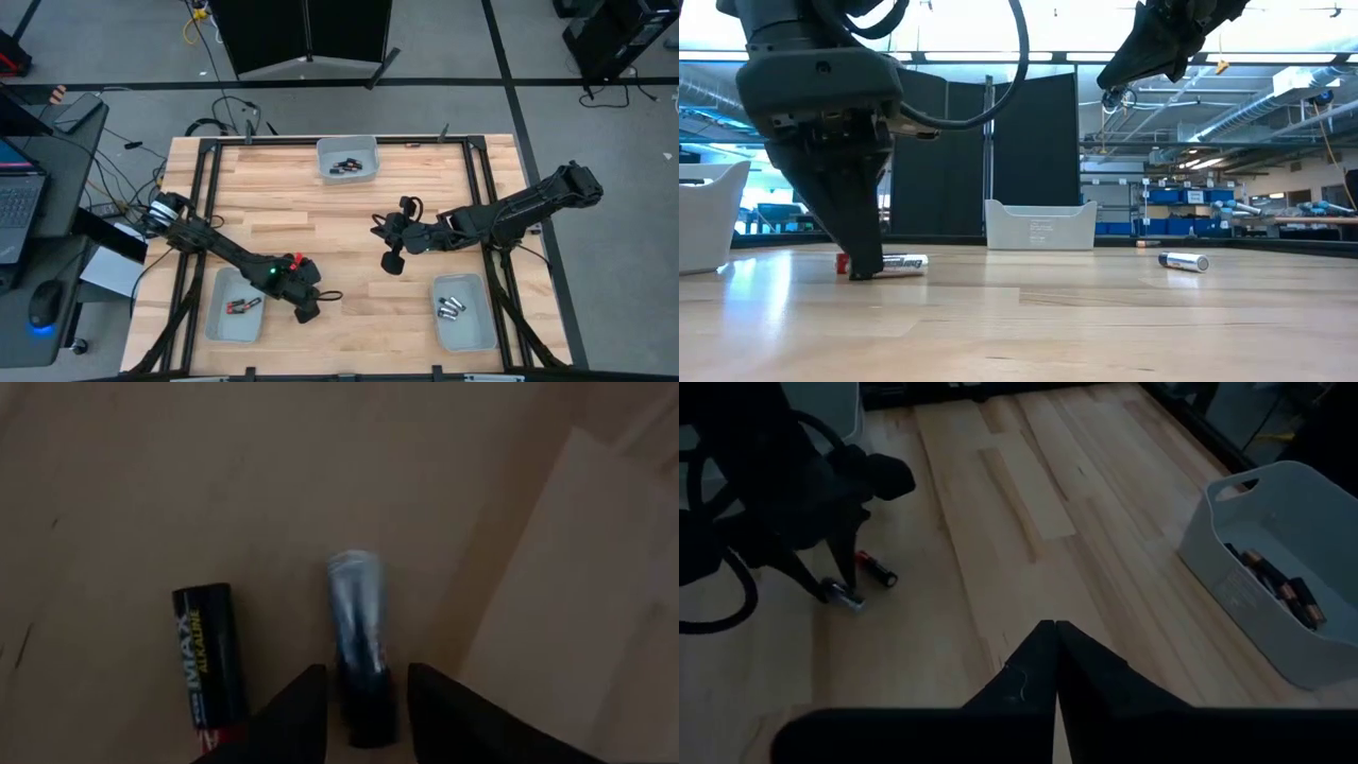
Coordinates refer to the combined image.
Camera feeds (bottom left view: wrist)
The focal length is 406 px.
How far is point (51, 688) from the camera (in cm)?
10.5
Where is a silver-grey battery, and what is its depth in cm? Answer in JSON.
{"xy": [358, 638], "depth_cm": 10.3}
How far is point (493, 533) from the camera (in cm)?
11.8
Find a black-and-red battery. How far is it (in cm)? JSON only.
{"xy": [205, 664], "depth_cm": 9.7}
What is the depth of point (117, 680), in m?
0.107
